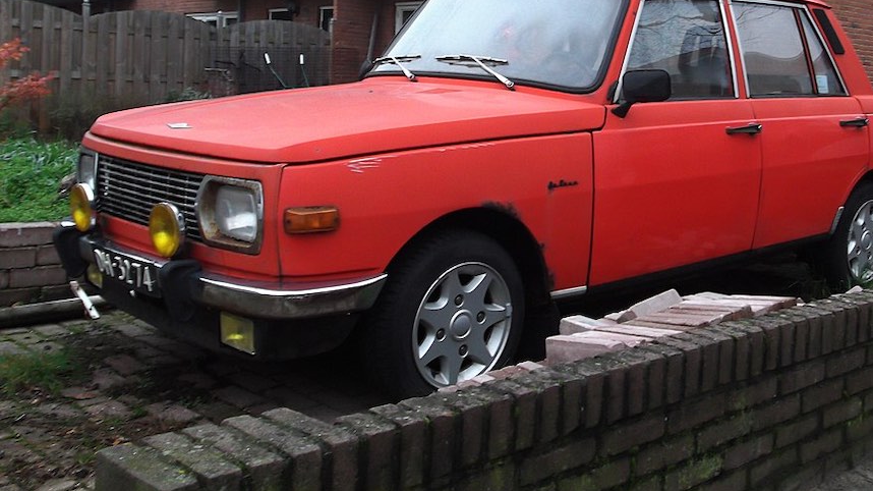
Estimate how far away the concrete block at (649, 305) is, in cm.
386.9
